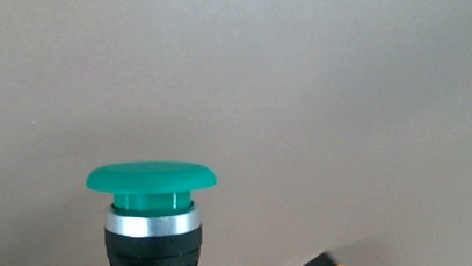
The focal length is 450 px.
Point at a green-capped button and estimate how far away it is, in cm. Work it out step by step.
Position in the image: (146, 187)
Edges: (91, 188), (203, 188)
Apparent size = 203 - 91 = 112 px
Real size ~ 3.4 cm
Depth = focal length * real size / apparent size = 450 * 3.4 / 112 = 13.7 cm
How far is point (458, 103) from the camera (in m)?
0.390
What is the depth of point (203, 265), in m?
0.411
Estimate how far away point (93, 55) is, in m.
0.360
